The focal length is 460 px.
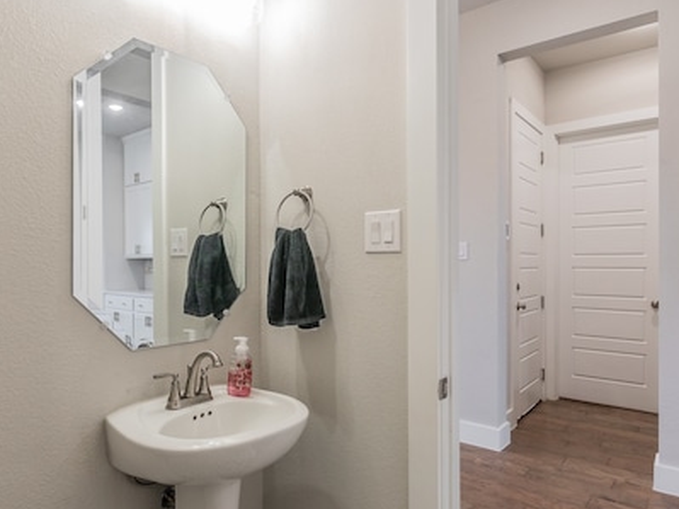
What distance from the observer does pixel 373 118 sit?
1.32 meters

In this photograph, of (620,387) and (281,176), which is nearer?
(281,176)

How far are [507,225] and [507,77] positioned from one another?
93cm

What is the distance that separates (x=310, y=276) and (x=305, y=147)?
41 centimetres

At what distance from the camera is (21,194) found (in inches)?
39.8

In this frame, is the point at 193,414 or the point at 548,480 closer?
the point at 193,414

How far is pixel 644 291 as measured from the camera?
355 cm

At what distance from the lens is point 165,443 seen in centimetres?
97

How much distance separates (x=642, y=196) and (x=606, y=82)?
0.90 meters

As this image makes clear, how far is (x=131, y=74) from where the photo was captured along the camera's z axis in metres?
1.24

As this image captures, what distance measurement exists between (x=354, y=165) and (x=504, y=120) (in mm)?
1927

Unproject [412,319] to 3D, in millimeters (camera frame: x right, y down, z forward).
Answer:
(186, 171, 1206)

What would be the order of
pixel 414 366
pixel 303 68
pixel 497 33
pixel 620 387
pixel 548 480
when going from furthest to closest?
pixel 620 387 → pixel 497 33 → pixel 548 480 → pixel 303 68 → pixel 414 366

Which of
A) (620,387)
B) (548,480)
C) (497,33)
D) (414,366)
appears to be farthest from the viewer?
(620,387)

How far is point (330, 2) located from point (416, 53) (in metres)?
0.38

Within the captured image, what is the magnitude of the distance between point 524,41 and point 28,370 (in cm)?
290

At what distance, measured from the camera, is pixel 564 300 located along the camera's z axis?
3881mm

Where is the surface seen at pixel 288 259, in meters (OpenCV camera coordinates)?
(-0.16, 0.02, 1.38)

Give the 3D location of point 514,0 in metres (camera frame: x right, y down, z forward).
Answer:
(1.01, -1.46, 2.82)

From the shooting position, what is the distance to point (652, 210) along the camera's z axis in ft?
11.6

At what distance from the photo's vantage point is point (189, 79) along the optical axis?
54.8 inches

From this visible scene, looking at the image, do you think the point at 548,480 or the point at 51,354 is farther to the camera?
the point at 548,480

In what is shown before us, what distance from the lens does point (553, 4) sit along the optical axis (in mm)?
2687
